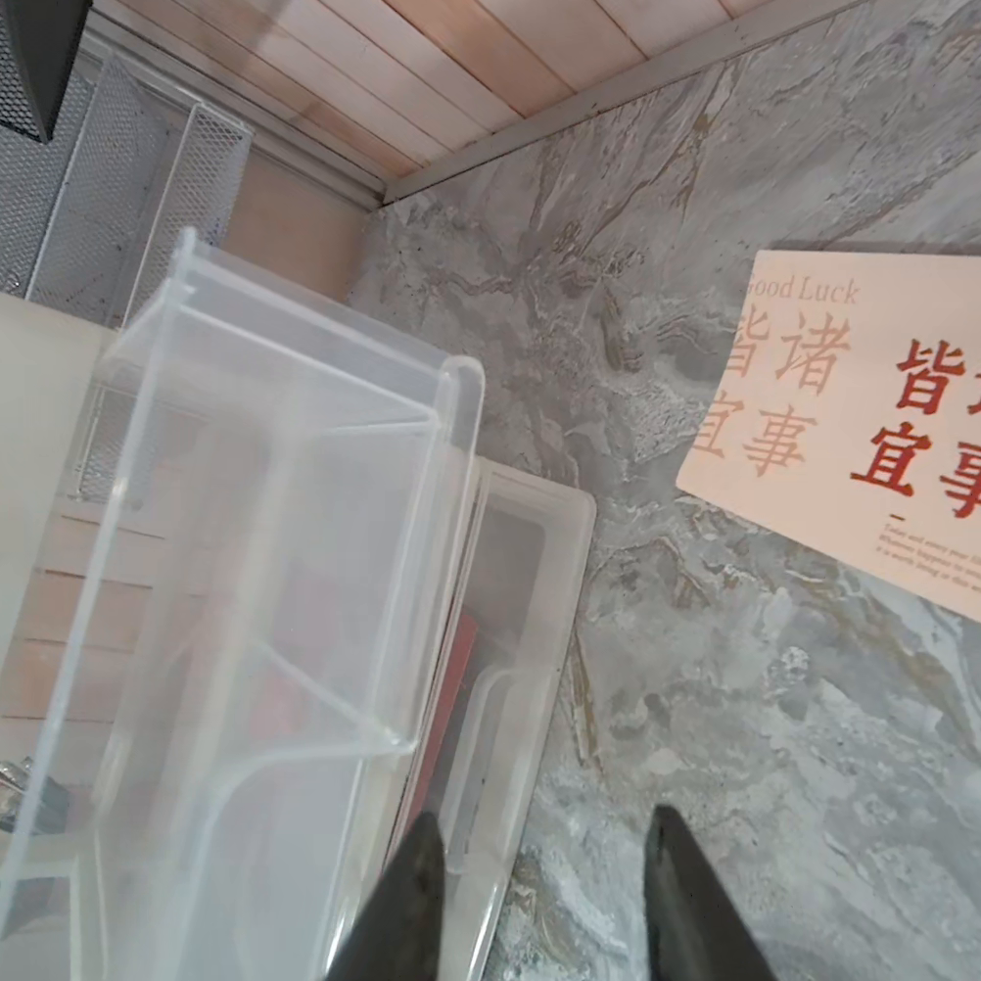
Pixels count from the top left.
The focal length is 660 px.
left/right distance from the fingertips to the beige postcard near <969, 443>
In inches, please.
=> It's 4.7 inches to the right.
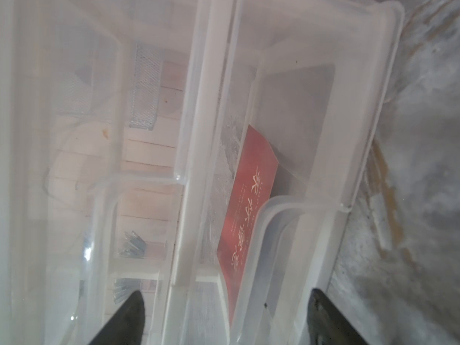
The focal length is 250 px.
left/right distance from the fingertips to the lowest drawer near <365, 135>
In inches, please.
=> It's 2.3 inches to the right.
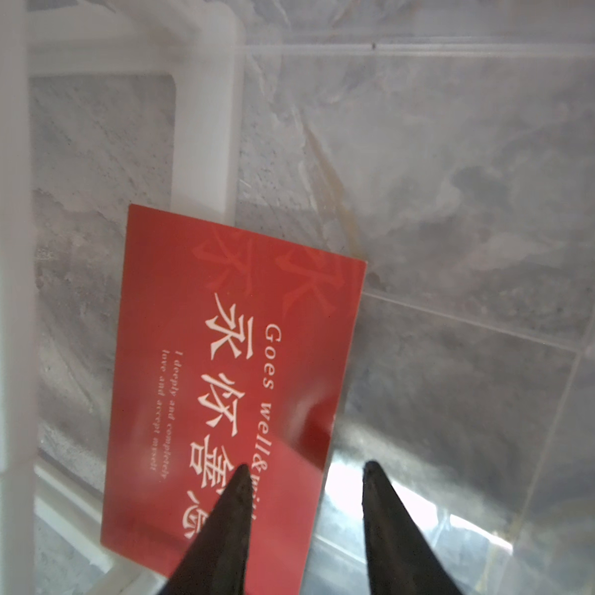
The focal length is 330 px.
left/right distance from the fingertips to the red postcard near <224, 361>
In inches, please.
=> It's 1.3 inches to the left.
